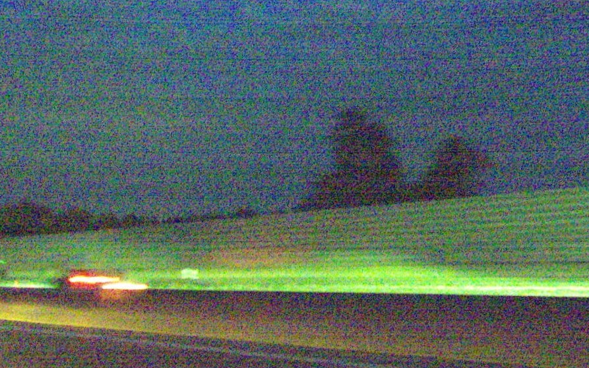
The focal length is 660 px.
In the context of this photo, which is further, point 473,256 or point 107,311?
point 473,256

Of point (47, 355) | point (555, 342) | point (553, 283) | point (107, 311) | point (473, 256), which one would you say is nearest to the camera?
point (555, 342)

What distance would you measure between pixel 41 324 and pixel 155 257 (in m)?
29.3

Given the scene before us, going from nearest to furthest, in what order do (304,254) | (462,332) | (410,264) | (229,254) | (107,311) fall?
(462,332), (107,311), (410,264), (304,254), (229,254)

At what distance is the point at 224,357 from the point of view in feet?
35.2

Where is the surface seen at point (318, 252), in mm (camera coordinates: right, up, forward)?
(1366, -3740, 36877)

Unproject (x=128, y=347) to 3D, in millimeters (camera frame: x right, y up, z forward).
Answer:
(-3231, -3093, 12563)

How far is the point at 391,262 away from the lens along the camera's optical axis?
33.5 meters

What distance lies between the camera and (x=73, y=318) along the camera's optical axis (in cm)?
1714

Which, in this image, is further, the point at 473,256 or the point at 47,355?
the point at 473,256

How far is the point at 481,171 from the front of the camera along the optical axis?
56481mm

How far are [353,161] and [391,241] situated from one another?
25.0 m

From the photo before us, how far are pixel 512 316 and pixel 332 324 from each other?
336 cm

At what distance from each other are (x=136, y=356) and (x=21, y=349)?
9.77ft

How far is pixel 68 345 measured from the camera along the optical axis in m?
13.2

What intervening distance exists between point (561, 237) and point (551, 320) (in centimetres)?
2050

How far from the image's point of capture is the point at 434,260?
3194cm

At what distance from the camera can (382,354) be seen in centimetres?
1053

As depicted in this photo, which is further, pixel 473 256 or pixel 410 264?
pixel 410 264

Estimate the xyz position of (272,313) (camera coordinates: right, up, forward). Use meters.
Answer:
(-0.41, -2.43, 12.48)

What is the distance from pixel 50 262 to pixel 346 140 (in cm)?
2800

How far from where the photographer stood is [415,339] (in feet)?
33.7

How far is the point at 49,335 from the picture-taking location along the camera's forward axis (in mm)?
15551
